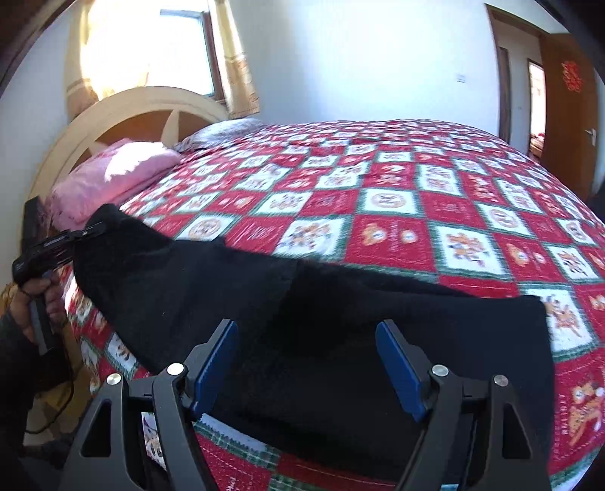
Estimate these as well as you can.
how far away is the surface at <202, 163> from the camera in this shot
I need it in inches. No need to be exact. 30 inches
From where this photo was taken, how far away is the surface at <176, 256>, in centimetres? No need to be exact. 26 centimetres
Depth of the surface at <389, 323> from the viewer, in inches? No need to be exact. 4 inches
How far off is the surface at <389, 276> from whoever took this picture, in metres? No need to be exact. 0.19 metres
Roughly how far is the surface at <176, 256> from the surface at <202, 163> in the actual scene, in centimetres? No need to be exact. 66 centimetres
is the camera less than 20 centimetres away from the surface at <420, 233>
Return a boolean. False
